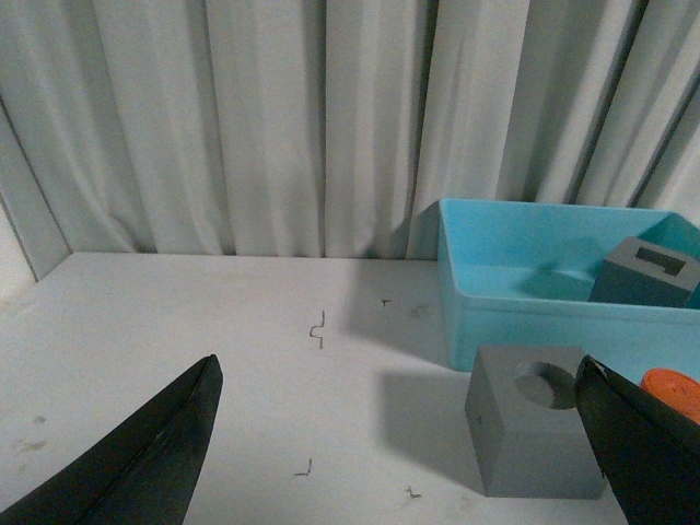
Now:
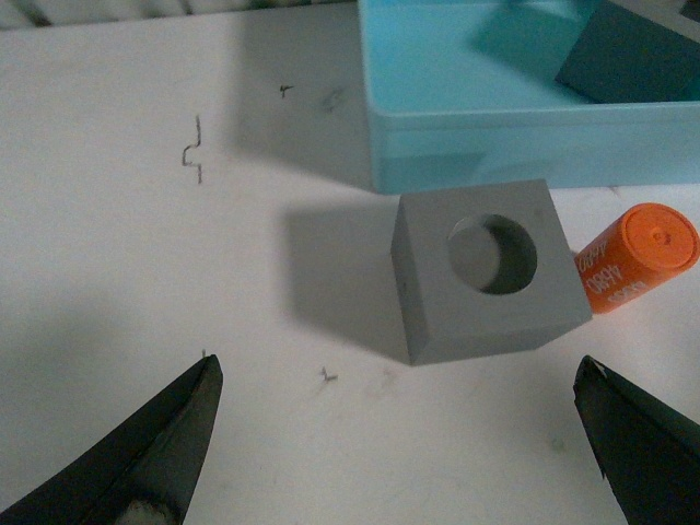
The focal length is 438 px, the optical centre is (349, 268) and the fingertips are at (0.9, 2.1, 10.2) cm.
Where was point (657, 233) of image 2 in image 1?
[674, 388]
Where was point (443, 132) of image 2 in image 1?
[505, 315]
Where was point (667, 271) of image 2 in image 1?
[689, 411]
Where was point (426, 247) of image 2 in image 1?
[498, 375]
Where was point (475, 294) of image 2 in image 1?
[536, 406]
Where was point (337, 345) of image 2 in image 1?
[421, 471]
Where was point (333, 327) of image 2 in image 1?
[417, 457]
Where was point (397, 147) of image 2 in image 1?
[472, 324]
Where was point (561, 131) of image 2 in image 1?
[593, 323]
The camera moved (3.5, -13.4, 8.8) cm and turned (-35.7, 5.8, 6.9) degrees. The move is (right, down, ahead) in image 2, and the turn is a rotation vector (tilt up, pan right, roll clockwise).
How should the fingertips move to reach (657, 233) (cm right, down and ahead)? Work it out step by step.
Same point in image 1: (674, 388)
Lens distortion: small
With the camera's turn undone = (674, 388) rotated by (35.7, -5.8, -6.9) degrees = (620, 69)
Disparity in y = 69 - 233 = -164 px
Pixels from centre = 69 - 268 = -199 px
Depth = (focal length × move down - pixels from centre × move ahead) / disparity = (438 × (-13.4) - (-199) × 8.8) / (-164) = (-5869.2 - (-1751.2)) / (-164) = -4118 / (-164) = 25.1 cm
Right of the camera ≈ 17.9 cm
Down from the camera ≈ -2.1 cm
From the fingertips = (right, down, depth) - fingertips = (17.9, -2.1, 25.1) - (0.9, 2.1, 10.2) = (17.0, -4.2, 14.9) cm
Between the fingers? no
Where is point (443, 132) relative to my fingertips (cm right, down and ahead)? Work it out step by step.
Same point in image 1: (505, 315)
Lens distortion: small
With the camera's turn undone = (505, 315) rotated by (35.7, -5.8, -6.9) degrees = (462, 3)
Disparity in y = 3 - 132 = -129 px
Pixels from centre = 3 - 268 = -265 px
Depth = (focal length × move down - pixels from centre × move ahead) / disparity = (438 × (-13.4) - (-265) × 8.8) / (-129) = (-5869.2 - (-2332)) / (-129) = -3537.2 / (-129) = 27.4 cm
Right of the camera = (x - centre x) × depth / focal length = (443 - 349) × 27.4 / 438 = 5.9 cm
Down from the camera = (y - centre y) × depth / focal length = (132 - 268) × 27.4 / 438 = -8.5 cm
From the fingertips = (right, down, depth) - fingertips = (5.9, -8.5, 27.4) - (0.9, 2.1, 10.2) = (5.0, -10.6, 17.2) cm
Between the fingers? no
